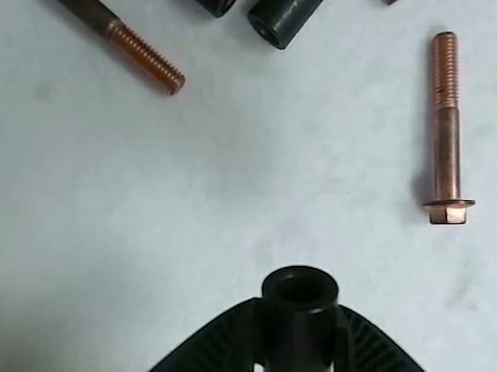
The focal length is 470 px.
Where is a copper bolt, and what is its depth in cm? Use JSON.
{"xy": [447, 125], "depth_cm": 18.3}
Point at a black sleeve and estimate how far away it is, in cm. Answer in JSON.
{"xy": [299, 360], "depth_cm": 12.5}
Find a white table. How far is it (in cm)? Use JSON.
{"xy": [128, 230], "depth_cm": 18.2}
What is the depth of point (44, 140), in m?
0.174
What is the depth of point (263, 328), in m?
0.127
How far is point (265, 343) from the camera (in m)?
0.128
